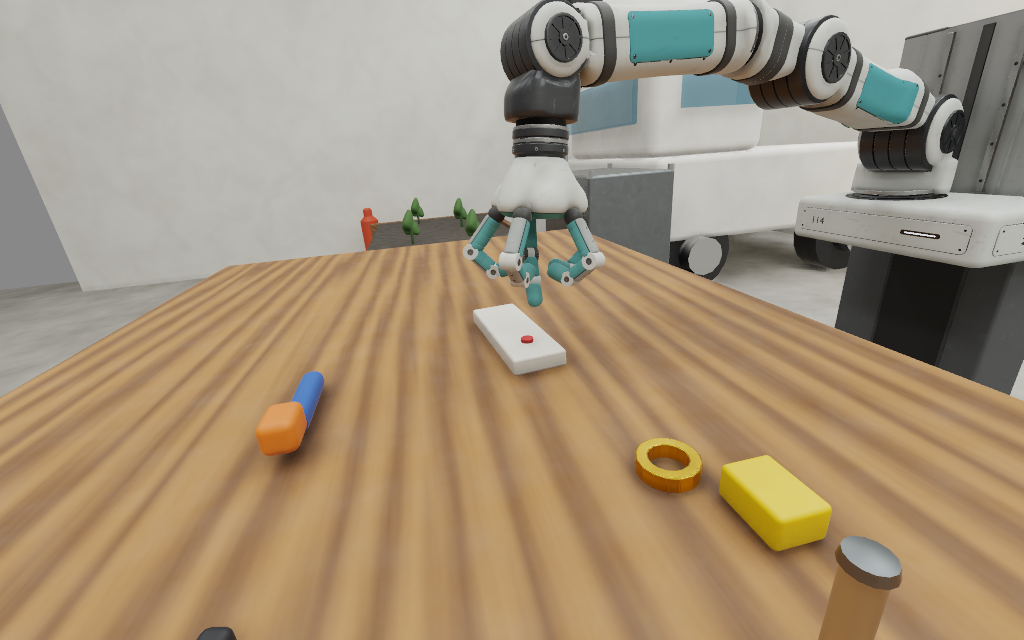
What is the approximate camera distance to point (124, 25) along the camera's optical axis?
417.7 centimetres

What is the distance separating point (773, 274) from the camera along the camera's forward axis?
3659mm

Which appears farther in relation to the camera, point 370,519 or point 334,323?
point 334,323

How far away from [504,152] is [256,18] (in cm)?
284.9

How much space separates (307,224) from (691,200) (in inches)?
166.34

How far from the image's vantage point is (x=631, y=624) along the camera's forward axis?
237mm

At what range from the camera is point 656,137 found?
3.13 metres

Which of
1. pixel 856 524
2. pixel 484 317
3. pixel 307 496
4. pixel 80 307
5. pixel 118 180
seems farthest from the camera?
pixel 118 180

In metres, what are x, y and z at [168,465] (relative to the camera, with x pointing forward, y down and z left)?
(0.397, 0.133, 0.315)

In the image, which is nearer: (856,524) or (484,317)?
(856,524)

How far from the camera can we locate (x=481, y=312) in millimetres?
663

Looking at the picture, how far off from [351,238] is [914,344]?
5301 mm

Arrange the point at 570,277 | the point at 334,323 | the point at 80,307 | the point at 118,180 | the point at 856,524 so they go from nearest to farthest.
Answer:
the point at 856,524
the point at 570,277
the point at 334,323
the point at 80,307
the point at 118,180

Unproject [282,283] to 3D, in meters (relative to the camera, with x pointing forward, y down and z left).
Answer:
(1.015, -0.086, 0.538)

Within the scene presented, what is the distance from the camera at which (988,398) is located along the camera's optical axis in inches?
15.98

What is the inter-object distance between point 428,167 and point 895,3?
4.64 m

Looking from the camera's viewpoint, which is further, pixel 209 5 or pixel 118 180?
pixel 118 180

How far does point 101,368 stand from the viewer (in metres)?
0.62

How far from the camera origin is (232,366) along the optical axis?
1.946 feet

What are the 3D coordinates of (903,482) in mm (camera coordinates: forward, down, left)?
(317, 119, -287)

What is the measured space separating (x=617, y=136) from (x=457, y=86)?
236.3 cm

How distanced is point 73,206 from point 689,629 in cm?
654.1

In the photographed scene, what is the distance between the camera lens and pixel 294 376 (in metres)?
0.55
